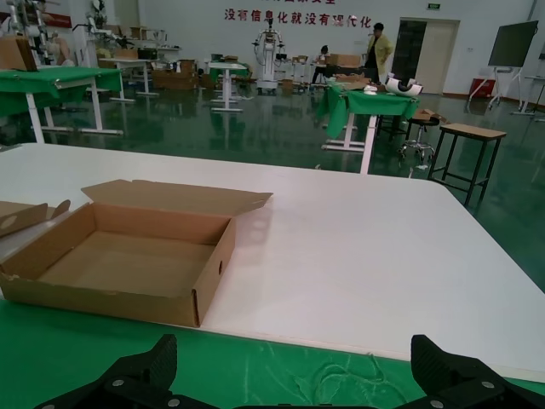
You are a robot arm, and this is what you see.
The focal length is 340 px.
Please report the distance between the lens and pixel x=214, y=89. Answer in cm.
About 675.5 cm.
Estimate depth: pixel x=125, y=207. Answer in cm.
It's about 57.0 cm away.
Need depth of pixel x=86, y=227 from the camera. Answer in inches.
Looks like 22.0 in.
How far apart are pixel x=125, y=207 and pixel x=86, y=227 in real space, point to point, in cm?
About 7.1 cm apart.
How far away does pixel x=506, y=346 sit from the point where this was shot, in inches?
The camera is 15.1 in from pixel x=506, y=346.
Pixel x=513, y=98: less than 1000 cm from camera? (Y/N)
Y.
